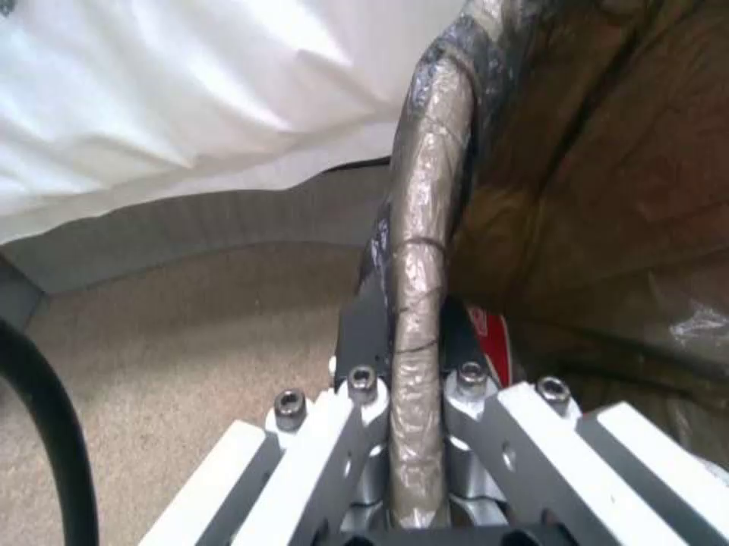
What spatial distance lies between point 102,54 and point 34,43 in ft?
0.146

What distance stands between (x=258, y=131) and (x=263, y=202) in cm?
25.5

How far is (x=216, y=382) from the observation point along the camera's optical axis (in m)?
0.535

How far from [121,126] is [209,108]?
73 mm

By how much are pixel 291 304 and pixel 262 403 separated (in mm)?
126

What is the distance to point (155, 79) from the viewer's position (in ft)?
0.911

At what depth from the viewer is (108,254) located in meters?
0.601

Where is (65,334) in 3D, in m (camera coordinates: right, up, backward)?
(-0.462, -0.070, -0.571)

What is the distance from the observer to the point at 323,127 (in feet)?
1.110

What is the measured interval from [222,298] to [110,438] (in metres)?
0.207

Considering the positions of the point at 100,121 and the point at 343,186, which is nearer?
the point at 100,121

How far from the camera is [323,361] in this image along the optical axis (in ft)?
1.801

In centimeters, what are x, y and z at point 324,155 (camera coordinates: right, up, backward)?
(-3.9, 9.1, -37.9)

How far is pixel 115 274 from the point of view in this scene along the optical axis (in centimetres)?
62.3

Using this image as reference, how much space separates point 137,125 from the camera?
0.985 feet

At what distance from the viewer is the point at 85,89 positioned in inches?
11.05

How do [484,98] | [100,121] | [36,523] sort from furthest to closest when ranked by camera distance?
[36,523], [100,121], [484,98]

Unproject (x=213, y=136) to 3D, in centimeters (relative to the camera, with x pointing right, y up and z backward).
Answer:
(-13.0, 9.0, -32.2)

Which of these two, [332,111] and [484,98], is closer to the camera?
[484,98]

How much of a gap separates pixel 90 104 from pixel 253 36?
0.139m

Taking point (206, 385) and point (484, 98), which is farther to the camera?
point (206, 385)

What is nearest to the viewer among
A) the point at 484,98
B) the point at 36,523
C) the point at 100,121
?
the point at 484,98

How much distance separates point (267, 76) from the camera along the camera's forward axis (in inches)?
11.29
